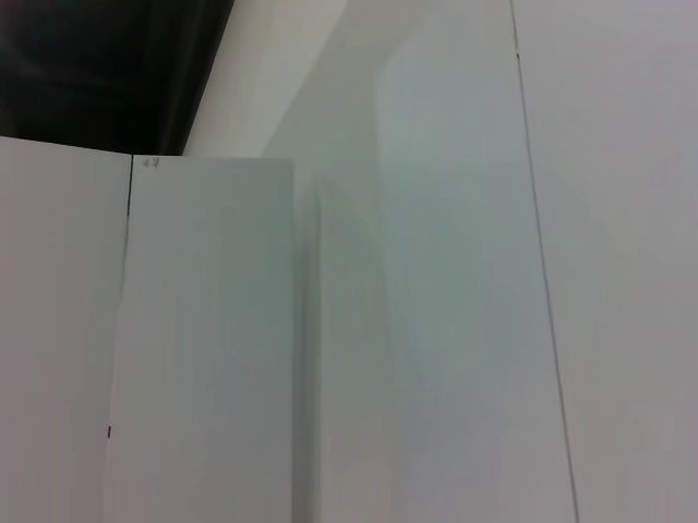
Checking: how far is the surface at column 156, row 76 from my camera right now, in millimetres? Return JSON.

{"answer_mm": 4009}

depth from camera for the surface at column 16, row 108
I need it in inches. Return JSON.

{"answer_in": 165.8}

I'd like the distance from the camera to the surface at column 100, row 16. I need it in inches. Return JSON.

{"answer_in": 143.3}

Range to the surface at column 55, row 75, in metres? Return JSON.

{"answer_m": 3.989}

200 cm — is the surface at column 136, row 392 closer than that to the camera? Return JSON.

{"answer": true}

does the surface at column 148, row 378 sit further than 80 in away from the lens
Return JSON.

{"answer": false}

